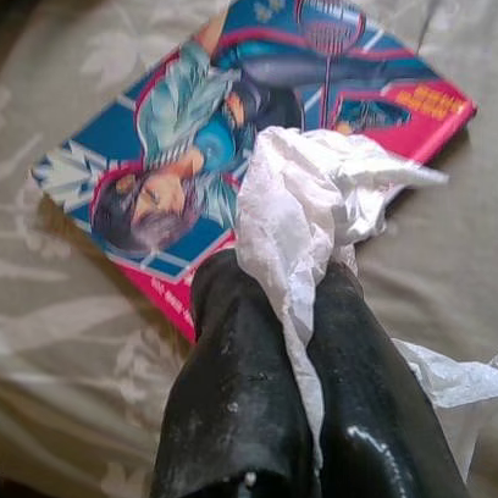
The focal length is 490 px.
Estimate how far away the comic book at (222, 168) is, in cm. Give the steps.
Real size ≈ 20.8 cm
Edge pixels: (112, 260), (386, 34)
Size in the image = √((386 − 112)² + (260 − 34)²) = 355 px
Depth = focal length × real size / size in the image = 490 × 20.8 / 355 = 28.7 cm
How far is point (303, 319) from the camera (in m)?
0.062
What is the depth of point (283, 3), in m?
0.293
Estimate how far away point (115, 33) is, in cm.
29.4
